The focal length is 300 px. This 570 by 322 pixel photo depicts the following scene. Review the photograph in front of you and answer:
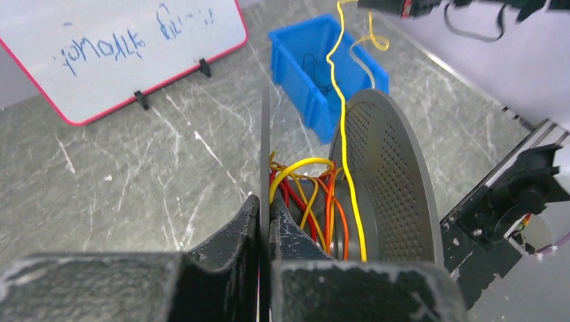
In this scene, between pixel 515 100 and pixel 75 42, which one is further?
pixel 515 100

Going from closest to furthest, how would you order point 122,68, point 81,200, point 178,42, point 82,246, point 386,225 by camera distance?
point 386,225 < point 82,246 < point 81,200 < point 122,68 < point 178,42

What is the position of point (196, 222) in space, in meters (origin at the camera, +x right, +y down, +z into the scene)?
(-0.154, 0.107, 0.514)

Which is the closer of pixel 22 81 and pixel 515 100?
pixel 22 81

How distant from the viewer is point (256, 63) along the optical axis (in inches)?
27.97

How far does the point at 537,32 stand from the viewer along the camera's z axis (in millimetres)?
625

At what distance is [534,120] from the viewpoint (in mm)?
716

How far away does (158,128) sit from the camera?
0.600 meters

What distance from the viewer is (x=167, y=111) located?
0.622m

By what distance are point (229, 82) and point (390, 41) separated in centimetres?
43.9

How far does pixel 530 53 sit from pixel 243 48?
641 millimetres

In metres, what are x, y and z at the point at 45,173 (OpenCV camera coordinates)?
(-0.439, 0.022, 0.534)

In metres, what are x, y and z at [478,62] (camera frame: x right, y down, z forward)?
(0.481, -0.245, 0.746)

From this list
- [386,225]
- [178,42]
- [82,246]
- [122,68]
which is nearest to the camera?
[386,225]

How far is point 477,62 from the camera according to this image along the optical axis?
74.8 cm

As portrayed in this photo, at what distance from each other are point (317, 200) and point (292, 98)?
496mm

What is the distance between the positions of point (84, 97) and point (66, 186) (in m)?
0.171

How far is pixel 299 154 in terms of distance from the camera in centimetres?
59.7

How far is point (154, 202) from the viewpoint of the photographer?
0.525m

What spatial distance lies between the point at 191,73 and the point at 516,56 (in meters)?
0.735

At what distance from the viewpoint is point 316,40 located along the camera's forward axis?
674 millimetres

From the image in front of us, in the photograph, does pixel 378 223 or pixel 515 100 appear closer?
pixel 378 223

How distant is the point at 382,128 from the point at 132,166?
519 mm
